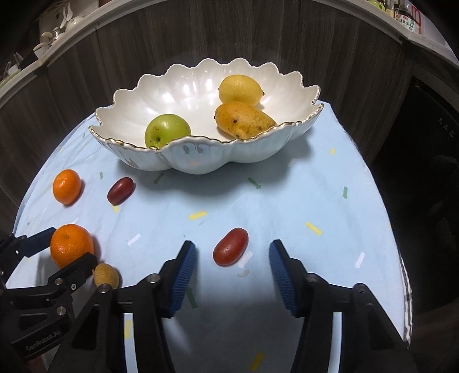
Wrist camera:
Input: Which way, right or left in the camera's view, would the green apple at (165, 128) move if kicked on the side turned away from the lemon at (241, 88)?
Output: right
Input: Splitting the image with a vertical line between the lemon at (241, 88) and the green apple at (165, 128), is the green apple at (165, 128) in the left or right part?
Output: left
